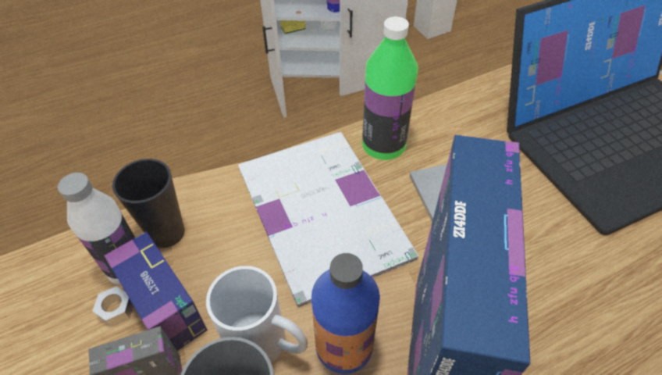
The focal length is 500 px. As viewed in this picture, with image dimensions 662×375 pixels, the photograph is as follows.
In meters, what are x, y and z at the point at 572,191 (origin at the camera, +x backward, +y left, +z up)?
(-0.715, -0.344, -0.006)

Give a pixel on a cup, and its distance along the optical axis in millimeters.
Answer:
(155,208), 602 millimeters

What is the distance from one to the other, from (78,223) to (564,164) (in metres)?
0.658

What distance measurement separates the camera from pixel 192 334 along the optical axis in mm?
586

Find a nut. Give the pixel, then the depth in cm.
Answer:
[108, 301], 61.9 cm

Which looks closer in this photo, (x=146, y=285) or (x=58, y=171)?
(x=146, y=285)

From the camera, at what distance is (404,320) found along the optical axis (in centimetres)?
60.9

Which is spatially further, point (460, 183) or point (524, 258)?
point (460, 183)

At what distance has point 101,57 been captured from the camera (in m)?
2.430

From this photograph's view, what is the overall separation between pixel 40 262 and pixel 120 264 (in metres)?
0.175

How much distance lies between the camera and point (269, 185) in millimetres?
729

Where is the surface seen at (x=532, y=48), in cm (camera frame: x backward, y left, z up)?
(-72.0, -28.8, 20.0)

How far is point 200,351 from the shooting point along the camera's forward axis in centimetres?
48.2

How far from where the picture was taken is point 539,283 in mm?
639

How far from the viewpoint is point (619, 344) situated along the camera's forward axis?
58.9 cm

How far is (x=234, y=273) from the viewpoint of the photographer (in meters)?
0.534

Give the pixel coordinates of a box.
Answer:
(156, 291)

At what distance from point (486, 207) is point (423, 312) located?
0.144 m

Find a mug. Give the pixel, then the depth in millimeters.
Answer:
[249,305], 597 millimeters

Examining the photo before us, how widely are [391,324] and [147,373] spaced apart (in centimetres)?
27.9

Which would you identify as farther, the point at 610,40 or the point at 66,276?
the point at 610,40
